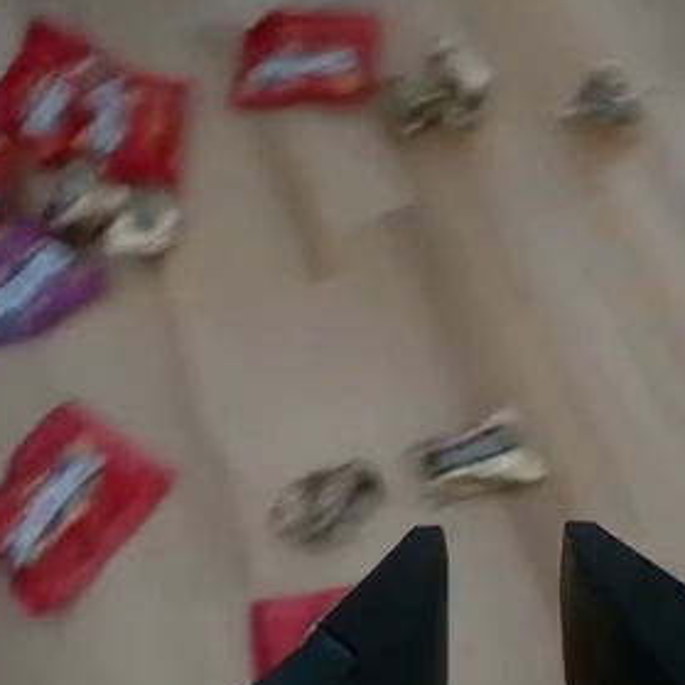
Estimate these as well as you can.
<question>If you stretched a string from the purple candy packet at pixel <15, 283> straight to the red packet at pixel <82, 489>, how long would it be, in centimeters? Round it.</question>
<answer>12 cm</answer>
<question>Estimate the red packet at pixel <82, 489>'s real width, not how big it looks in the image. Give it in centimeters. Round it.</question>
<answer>7 cm</answer>
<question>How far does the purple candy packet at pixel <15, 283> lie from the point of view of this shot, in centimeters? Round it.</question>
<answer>39 cm</answer>
